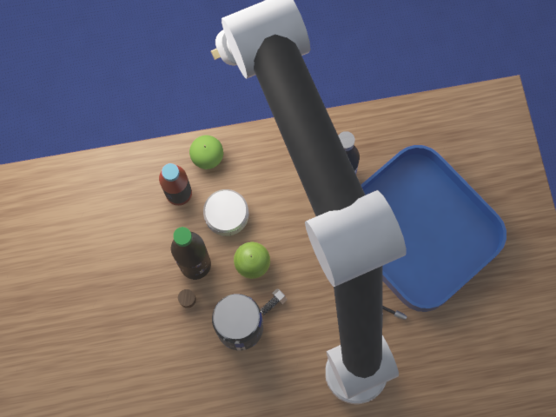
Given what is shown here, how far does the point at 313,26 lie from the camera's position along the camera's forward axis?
2.82 m

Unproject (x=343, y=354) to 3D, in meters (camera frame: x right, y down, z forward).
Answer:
(0.102, 0.227, 1.489)

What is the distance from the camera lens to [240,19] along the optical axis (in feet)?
4.09

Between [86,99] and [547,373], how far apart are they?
1.59 m

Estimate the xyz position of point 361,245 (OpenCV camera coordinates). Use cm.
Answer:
(9.6, 4.2, 109.6)

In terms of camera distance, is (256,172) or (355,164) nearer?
(355,164)

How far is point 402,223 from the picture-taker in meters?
1.82

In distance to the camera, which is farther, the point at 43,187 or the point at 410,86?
the point at 410,86

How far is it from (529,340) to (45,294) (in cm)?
90.6

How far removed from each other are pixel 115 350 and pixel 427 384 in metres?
0.58

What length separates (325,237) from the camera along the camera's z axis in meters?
1.09

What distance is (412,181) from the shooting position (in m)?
1.84

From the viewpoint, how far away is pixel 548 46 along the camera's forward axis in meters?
2.79

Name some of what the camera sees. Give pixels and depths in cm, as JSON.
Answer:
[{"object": "bottle", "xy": [190, 254], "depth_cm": 164.0}, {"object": "jar", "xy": [238, 321], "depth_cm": 164.8}]

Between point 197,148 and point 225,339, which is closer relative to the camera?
point 225,339

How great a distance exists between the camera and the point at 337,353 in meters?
1.57

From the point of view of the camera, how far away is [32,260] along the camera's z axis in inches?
71.33

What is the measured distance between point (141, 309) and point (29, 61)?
1282mm
